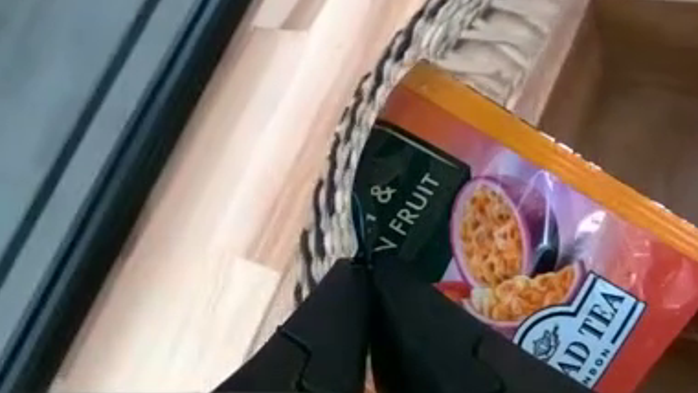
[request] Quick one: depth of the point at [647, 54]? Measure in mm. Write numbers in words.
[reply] one hundred eighty-six millimetres
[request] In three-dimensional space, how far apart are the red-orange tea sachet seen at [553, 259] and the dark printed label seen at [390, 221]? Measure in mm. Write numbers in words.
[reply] thirty millimetres
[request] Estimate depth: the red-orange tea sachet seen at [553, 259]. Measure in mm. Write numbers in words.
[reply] one hundred nine millimetres
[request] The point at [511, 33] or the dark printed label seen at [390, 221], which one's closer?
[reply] the dark printed label seen at [390, 221]
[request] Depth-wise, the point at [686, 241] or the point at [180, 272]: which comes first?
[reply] the point at [686, 241]
